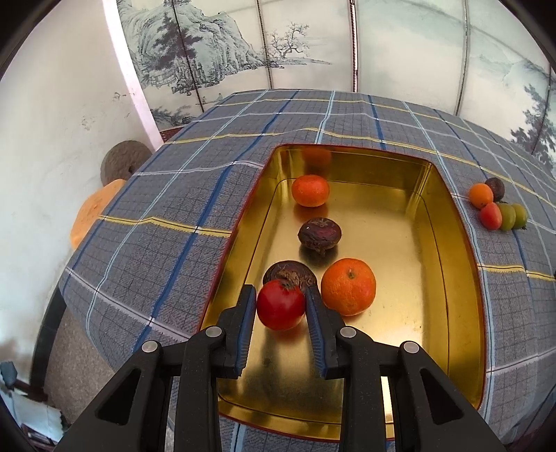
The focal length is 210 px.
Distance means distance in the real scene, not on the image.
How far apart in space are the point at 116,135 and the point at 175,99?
0.508 meters

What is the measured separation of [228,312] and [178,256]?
13.7 cm

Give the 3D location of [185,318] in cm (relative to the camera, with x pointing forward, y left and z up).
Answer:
(15.7, 7.8, -7.0)

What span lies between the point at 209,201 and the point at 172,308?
5.14 inches

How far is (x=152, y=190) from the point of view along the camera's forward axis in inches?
11.21

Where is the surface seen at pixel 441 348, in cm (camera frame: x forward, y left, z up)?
(11.2, -12.7, -8.9)

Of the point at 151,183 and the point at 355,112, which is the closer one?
the point at 151,183

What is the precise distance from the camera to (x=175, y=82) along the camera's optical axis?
1018mm

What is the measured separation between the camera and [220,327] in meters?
0.081

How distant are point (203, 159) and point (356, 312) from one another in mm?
306

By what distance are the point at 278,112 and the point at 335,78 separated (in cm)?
59.6

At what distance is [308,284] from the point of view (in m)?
0.144

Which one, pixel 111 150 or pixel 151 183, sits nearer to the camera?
pixel 151 183

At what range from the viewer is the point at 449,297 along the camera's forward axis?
0.130 m

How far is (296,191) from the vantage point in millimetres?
202

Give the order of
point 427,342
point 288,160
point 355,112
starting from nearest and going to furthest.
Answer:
point 427,342
point 288,160
point 355,112

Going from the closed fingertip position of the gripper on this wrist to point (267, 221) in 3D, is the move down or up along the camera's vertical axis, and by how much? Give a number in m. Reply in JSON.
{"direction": "up", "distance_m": 0.048}

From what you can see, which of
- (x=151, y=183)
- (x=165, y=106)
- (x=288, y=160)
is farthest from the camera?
(x=165, y=106)

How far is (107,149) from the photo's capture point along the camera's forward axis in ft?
3.439

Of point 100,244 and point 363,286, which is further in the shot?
point 100,244

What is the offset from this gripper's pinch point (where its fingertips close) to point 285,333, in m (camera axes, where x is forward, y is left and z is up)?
(0.014, -0.005, -0.037)

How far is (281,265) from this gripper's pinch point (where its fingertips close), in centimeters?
2.4

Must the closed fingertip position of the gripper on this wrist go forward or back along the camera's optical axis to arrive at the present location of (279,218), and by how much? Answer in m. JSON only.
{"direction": "forward", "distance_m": 0.081}

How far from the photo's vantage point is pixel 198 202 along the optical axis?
24.2cm

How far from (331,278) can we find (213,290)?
7.6 cm

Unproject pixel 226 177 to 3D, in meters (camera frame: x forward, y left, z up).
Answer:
(0.257, 0.066, 0.072)

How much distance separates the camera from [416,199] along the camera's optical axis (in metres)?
0.207
